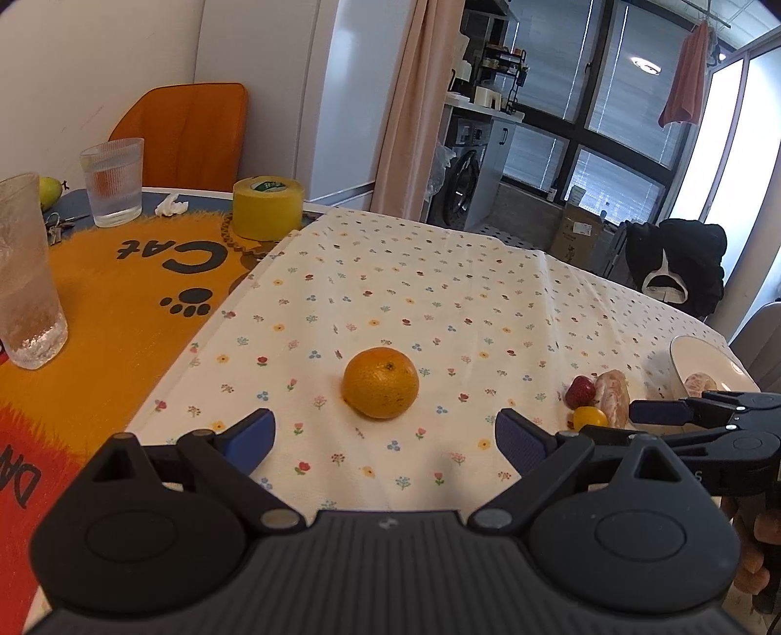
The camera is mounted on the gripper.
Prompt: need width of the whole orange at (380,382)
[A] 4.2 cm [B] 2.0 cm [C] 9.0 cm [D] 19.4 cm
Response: A

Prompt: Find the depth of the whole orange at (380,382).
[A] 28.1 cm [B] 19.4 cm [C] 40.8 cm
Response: B

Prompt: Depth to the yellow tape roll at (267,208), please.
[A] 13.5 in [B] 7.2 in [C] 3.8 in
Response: A

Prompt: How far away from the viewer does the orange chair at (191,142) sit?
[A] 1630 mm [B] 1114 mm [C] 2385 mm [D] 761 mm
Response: D

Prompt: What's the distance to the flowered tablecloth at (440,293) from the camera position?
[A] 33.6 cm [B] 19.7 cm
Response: A

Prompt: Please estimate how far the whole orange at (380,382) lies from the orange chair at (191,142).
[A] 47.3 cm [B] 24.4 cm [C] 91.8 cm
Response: C

